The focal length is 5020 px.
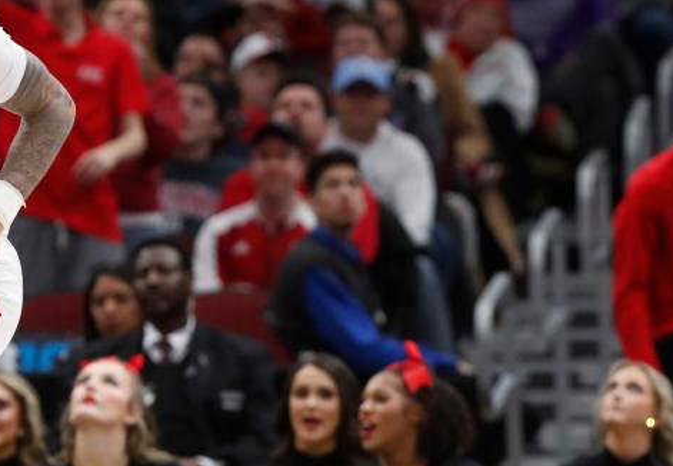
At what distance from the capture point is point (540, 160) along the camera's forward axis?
28.3m

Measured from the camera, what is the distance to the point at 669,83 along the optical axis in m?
28.1

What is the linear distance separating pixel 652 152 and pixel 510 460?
19.5 feet

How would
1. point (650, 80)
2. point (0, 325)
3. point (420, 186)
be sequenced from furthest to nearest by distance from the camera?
point (650, 80)
point (420, 186)
point (0, 325)

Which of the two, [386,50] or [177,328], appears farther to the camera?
[386,50]

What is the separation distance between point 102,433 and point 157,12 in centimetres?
1089

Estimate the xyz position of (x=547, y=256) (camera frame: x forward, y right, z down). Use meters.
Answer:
(28.29, 1.19, 0.13)

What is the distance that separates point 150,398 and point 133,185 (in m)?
3.64

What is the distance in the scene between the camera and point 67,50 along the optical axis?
23885 millimetres

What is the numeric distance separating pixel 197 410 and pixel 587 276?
5.29m

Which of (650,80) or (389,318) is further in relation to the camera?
(650,80)

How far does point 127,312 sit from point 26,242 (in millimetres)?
1822

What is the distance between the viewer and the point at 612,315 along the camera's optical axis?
25723mm

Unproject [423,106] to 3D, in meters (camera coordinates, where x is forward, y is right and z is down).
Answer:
(26.55, 0.46, -0.67)

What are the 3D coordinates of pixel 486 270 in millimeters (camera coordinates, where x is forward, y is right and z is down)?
(27620, 824, 208)

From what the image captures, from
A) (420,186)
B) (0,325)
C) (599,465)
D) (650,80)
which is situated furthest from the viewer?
(650,80)

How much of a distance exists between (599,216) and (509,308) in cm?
156

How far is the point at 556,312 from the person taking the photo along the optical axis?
25.0m

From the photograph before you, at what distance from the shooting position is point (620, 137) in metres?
28.9

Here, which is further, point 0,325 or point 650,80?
point 650,80

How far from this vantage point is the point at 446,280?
24.9 meters

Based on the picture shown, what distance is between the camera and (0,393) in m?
20.4

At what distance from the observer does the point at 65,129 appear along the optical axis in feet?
45.4
